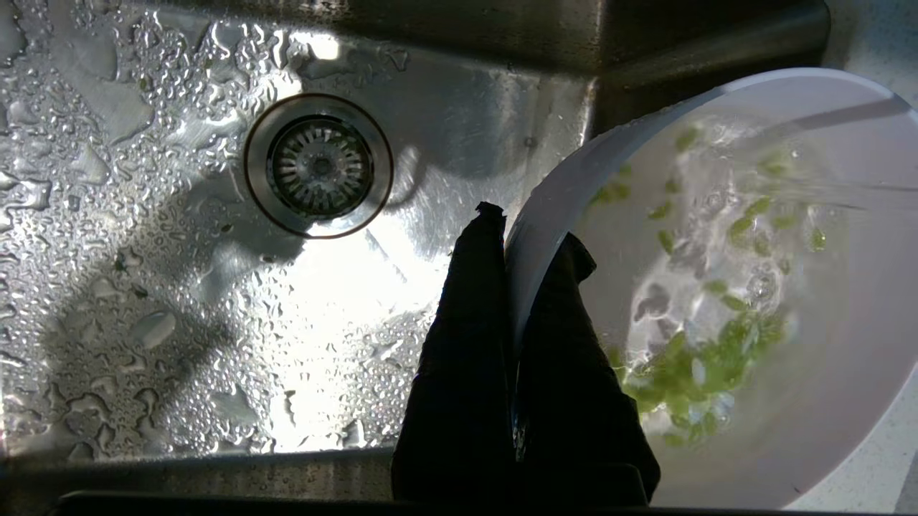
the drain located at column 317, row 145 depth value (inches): 15.4
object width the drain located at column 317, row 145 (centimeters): 11.9
